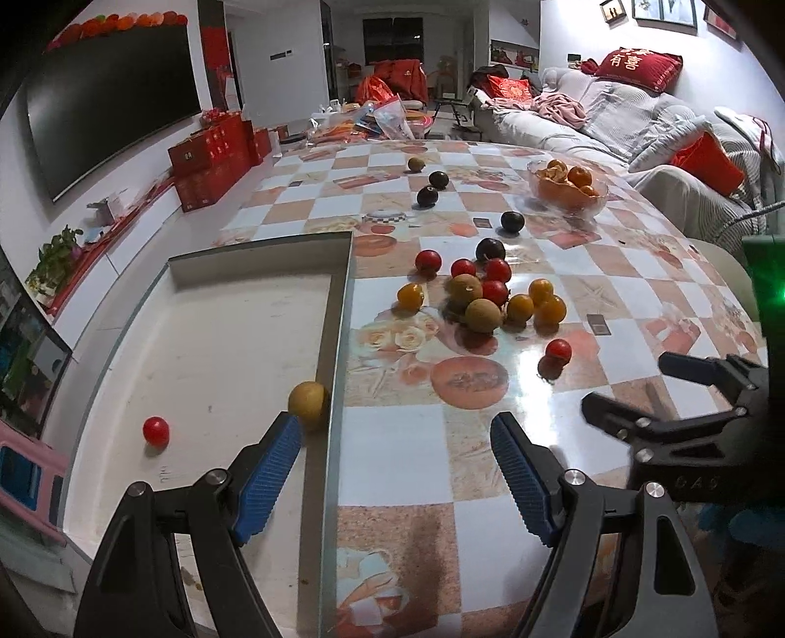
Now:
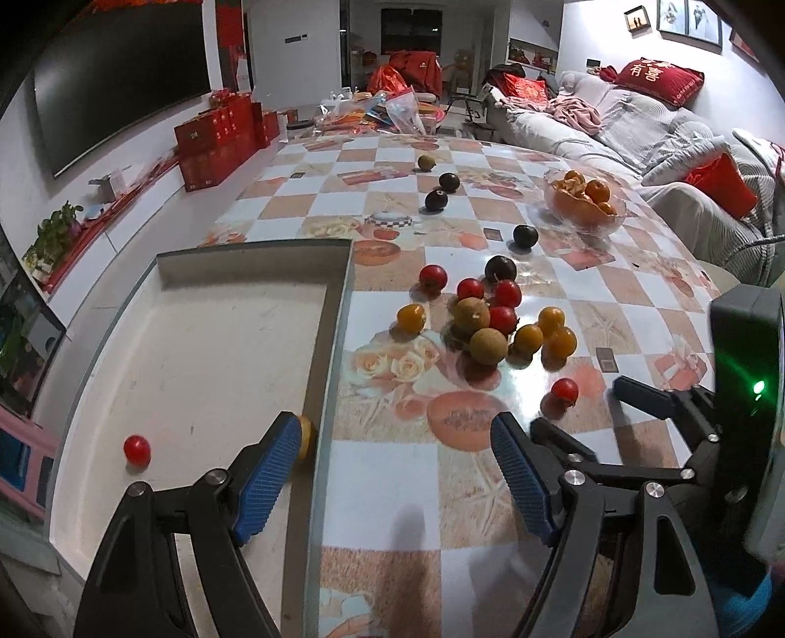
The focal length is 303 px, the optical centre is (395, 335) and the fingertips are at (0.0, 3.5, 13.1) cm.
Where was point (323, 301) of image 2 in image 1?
[328, 289]
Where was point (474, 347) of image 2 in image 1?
[469, 318]
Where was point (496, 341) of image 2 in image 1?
[489, 309]
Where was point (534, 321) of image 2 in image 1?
[525, 293]
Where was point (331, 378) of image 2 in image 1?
[339, 353]
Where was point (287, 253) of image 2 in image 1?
[293, 249]
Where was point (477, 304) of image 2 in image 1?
[469, 279]
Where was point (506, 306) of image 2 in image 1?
[496, 281]
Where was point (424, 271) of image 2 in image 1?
[419, 256]
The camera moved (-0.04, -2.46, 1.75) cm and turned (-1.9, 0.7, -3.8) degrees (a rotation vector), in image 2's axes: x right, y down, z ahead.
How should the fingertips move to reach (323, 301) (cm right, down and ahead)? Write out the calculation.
Same point in image 1: (328, 289)
Lens distortion: small
Without the rotation = (328, 289) rotated by (1.9, -0.7, 3.8) degrees = (327, 274)
Disparity in y = 274 - 301 = -27 px
Pixels from centre = 274 - 335 = -61 px
Depth = (focal length * move down - pixels from centre * move ahead) / disparity = (303 * (-2.46) - (-61) * 1.75) / (-27) = (-745.38 - (-106.75)) / (-27) = -638.63 / (-27) = 23.7 cm
Right of the camera ≈ -5.8 cm
Down from the camera ≈ -2.7 cm
From the fingertips = (right, down, depth) - fingertips = (-5.8, -2.7, 23.7) - (0.0, 3.5, 13.1) = (-5.8, -6.2, 10.6) cm
Is that point where the fingertips would close? no
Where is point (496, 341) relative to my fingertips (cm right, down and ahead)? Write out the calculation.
Same point in image 1: (489, 309)
Lens distortion: small
Without the rotation = (489, 309) rotated by (1.9, -0.7, 3.8) degrees = (487, 305)
Disparity in y = 305 - 341 = -36 px
Pixels from centre = 305 - 335 = -30 px
Depth = (focal length * move down - pixels from centre * move ahead) / disparity = (303 * (-2.46) - (-30) * 1.75) / (-36) = (-745.38 - (-52.5)) / (-36) = -692.88 / (-36) = 19.2 cm
Right of the camera ≈ 6.7 cm
Down from the camera ≈ 0.4 cm
From the fingertips = (right, down, depth) - fingertips = (6.7, 0.4, 19.2) - (0.0, 3.5, 13.1) = (6.7, -3.1, 6.1) cm
Is that point where the fingertips would close? no
